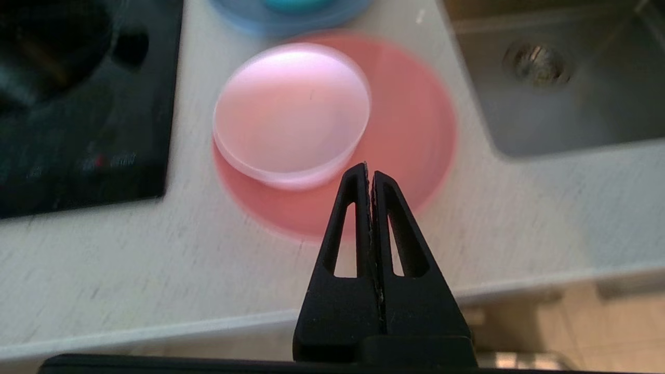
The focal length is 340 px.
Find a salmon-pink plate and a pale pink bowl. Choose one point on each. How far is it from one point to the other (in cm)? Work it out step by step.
Salmon-pink plate: pixel (410, 135), depth ≈ 29.5 cm
Pale pink bowl: pixel (291, 111), depth ≈ 31.5 cm
Gap across the image ≈ 11.0 cm
Depth gap = 31.5 - 29.5 = 2.0 cm
Total distance = sqrt(gap across the image^2 + depth gap^2) = sqrt(11.0^2 + 2.0^2) = 11.2 cm
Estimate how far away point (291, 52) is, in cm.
29.3
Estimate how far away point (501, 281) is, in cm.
26.4
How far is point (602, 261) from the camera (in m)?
0.265
